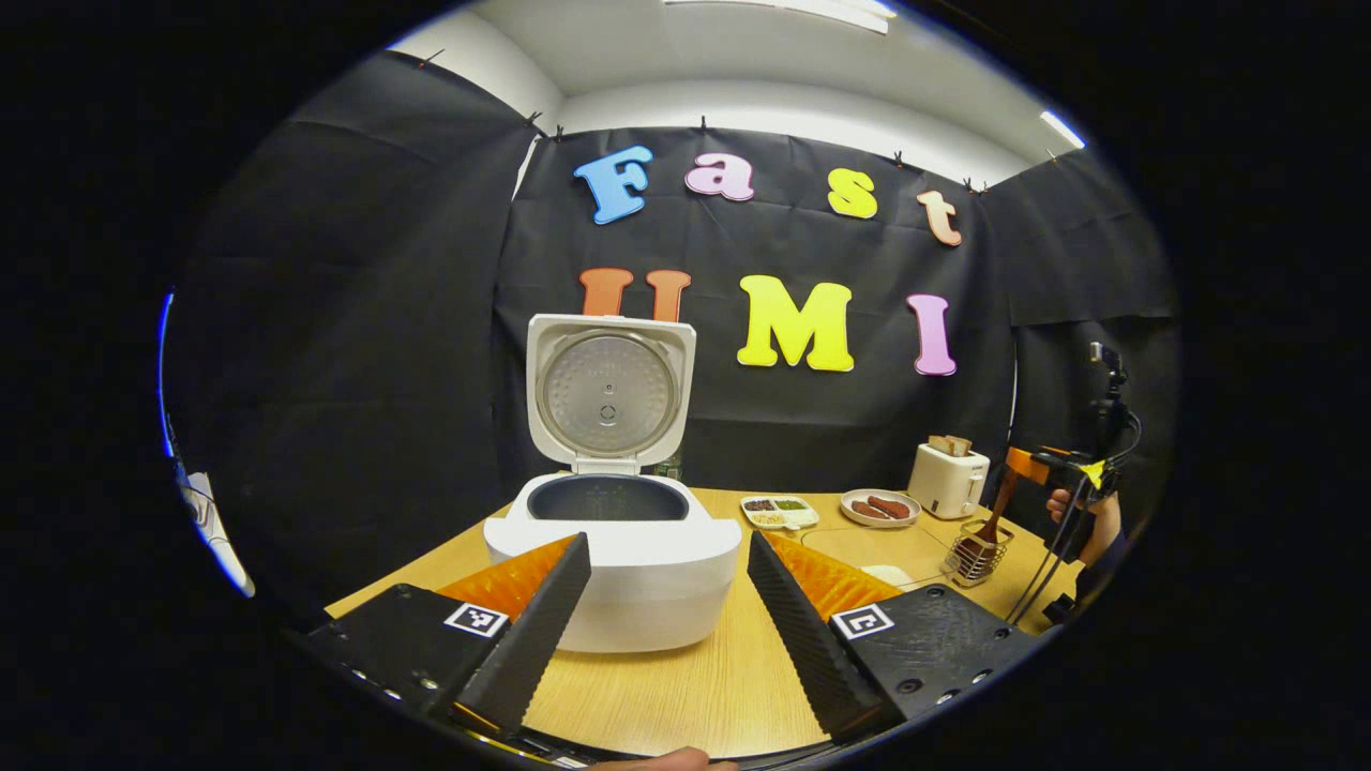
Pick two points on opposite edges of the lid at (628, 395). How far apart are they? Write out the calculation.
Real span ≈ 22.1 cm
Opposite edges: (527, 392), (688, 397)
Span in the image = √((688 - 527)² + (397 - 392)²) = 161 px
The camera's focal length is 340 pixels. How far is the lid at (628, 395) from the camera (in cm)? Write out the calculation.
Depth = focal length · real span / span in the image = 340 · 22.1 / 161 = 46.7 cm
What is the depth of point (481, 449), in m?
0.834
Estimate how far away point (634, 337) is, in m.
0.428
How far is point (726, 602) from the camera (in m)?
0.348
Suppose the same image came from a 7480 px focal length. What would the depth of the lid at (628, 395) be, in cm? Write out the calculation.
Depth = focal length · real span / span in the image = 7480 · 22.1 / 161 = 1026.8 cm
